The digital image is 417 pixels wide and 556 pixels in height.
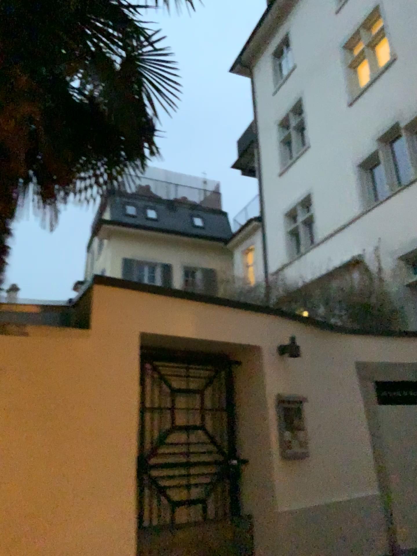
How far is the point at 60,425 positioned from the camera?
3.31 meters

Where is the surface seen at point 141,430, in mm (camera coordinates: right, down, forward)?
(-585, 1390, 4102)

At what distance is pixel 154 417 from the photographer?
423 cm

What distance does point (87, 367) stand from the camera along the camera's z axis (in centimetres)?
353

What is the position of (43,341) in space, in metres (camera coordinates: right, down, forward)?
(-1.21, 0.51, 3.44)

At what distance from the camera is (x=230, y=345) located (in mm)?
4559

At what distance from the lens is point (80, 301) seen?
3752 mm

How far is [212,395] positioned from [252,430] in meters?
0.51

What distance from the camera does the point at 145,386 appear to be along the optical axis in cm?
425

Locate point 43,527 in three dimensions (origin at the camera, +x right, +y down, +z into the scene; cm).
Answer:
(-107, 167, 304)

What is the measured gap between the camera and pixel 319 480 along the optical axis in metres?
4.45

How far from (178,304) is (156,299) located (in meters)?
0.22

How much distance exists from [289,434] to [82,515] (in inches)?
81.5

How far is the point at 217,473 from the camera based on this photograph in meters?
4.43

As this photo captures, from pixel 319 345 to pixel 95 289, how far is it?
8.01 feet

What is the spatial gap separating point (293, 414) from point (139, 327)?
1.80 m

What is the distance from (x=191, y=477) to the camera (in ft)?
13.9

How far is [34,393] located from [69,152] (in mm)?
1708
